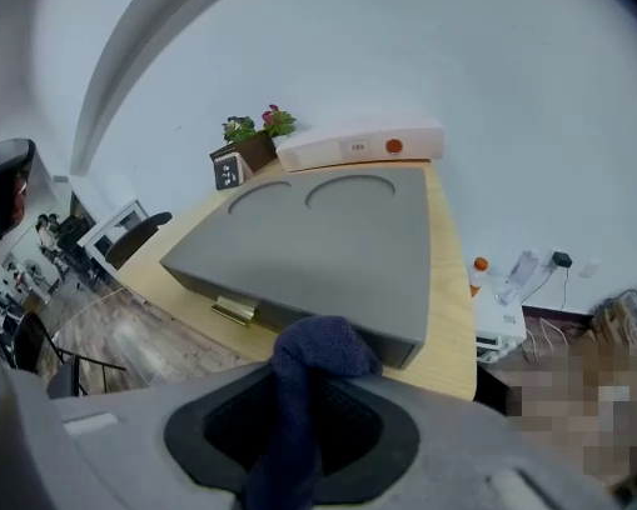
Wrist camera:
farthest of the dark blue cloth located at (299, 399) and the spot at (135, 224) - the spot at (135, 224)
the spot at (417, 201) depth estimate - 14 cm
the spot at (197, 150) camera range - 71 cm
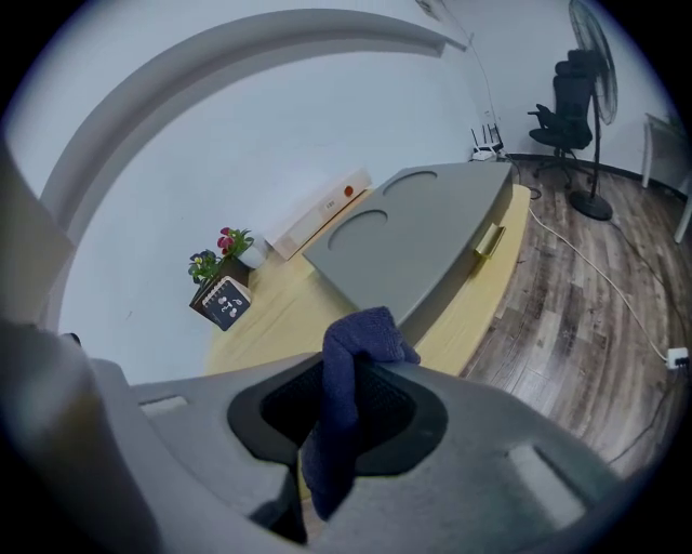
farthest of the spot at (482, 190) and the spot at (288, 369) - the spot at (482, 190)
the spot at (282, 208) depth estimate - 55 cm
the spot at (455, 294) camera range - 12 cm
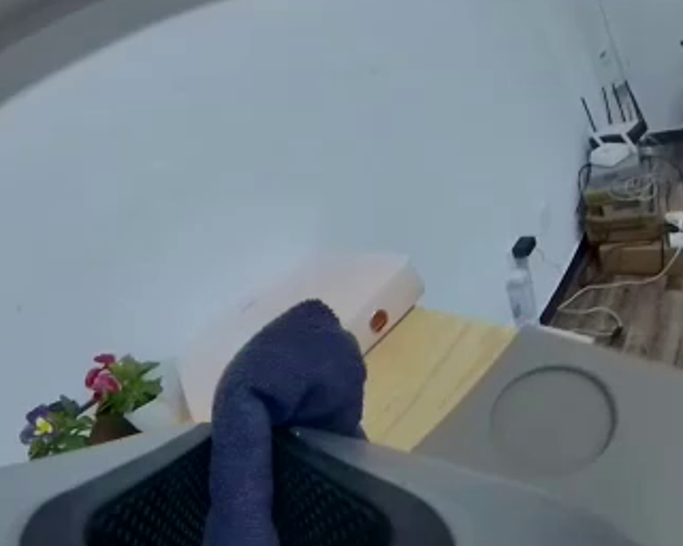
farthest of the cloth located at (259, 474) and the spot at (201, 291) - the spot at (201, 291)
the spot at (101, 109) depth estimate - 38 cm
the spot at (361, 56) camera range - 65 cm
